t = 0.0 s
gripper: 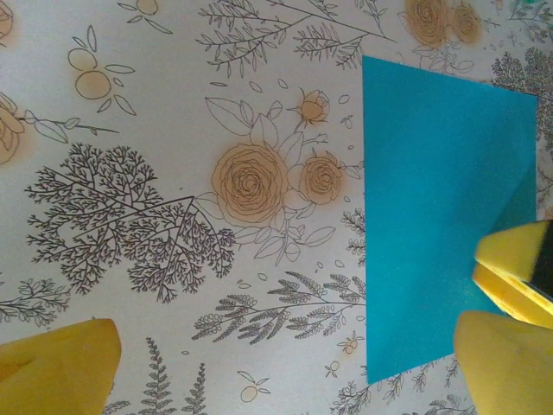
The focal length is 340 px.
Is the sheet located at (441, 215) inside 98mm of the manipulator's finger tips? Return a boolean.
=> False
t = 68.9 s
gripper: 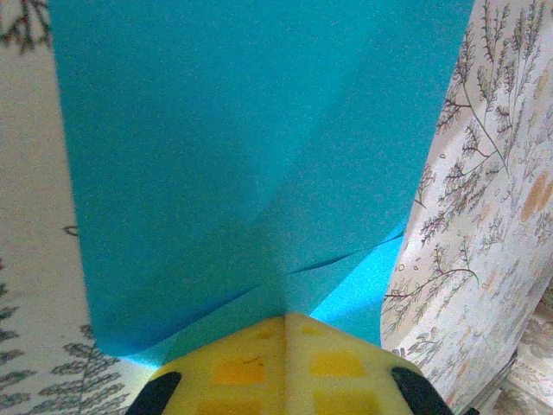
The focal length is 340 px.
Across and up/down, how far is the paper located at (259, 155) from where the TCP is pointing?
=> Left by 6mm, then up by 52mm.
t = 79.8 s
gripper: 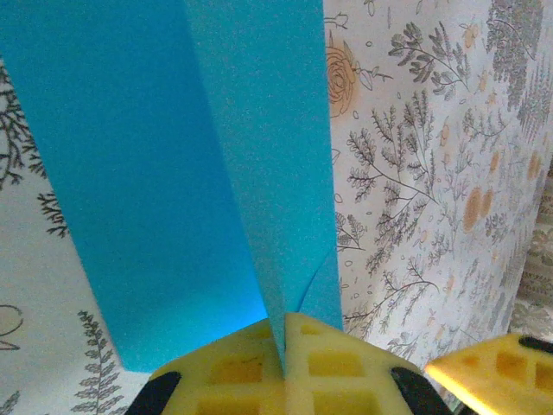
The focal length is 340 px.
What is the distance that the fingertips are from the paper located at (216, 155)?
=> 53mm.
